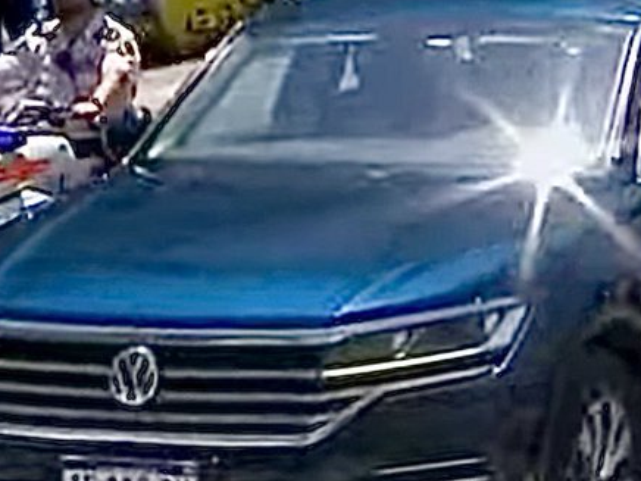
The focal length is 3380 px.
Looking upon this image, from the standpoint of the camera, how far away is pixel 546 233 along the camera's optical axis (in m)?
8.66

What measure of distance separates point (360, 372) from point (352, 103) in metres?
1.64

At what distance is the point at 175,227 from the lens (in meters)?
8.79

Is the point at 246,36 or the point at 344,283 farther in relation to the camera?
the point at 246,36

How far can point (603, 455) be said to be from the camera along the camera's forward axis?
8708mm

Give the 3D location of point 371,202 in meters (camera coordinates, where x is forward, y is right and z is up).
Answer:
(8.84, 0.13, 0.10)

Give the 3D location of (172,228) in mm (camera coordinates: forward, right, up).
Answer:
(8775, -383, 30)

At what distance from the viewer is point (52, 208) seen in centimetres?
924

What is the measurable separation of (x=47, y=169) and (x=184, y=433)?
2.64 metres

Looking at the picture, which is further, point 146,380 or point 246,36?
point 246,36

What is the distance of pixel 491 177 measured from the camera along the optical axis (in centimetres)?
904

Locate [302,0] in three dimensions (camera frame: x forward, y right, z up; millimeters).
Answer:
(10247, -55, 725)

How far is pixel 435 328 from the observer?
26.9 feet

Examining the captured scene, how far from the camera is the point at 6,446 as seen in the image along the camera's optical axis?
842 centimetres

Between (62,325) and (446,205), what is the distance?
3.60 ft

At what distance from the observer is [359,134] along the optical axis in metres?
9.45

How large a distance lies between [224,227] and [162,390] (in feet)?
2.17

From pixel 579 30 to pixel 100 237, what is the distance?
1.70 metres

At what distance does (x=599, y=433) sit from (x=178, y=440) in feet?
3.79

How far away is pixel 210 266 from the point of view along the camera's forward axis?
8.42m
